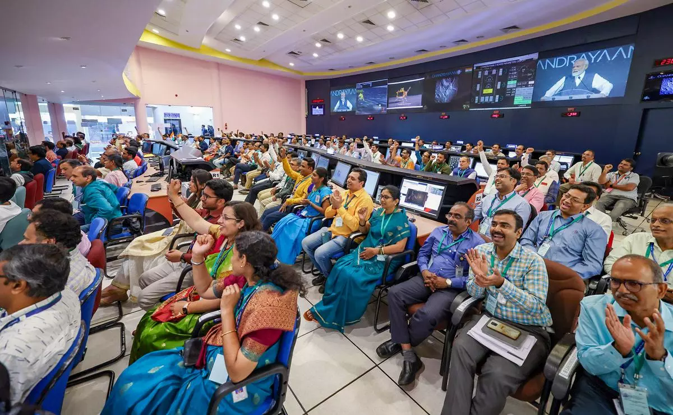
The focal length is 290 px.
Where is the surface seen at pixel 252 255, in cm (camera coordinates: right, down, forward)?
(-39, 22, 135)

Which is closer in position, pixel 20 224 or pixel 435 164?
pixel 20 224

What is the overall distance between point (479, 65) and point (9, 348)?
11.6 m

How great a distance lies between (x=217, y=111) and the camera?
14.3 m

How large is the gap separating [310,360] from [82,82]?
432 inches

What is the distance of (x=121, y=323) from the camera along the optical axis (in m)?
2.42

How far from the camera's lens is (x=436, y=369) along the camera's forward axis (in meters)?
2.16

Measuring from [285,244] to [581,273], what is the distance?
2.79 metres

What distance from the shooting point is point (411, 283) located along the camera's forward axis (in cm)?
230

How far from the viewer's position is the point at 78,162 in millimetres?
3504

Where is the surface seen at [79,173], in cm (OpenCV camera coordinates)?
(-287, -38, 325)

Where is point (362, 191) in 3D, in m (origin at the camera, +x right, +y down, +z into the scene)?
(0.28, -0.18, 3.24)

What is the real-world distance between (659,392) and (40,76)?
1151 cm

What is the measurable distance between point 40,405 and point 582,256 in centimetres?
340

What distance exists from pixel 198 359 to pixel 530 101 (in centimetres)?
1022

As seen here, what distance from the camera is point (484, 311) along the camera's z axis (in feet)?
6.37

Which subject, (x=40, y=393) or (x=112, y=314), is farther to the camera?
(x=112, y=314)

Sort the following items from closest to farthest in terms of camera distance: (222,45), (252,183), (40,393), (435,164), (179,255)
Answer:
(40,393) < (179,255) < (435,164) < (252,183) < (222,45)

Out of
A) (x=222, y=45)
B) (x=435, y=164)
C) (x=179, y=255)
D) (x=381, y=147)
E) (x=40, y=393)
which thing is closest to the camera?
(x=40, y=393)

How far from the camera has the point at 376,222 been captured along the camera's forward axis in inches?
109

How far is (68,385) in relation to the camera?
6.25ft

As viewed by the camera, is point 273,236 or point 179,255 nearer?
point 179,255

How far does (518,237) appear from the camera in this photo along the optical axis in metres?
1.92
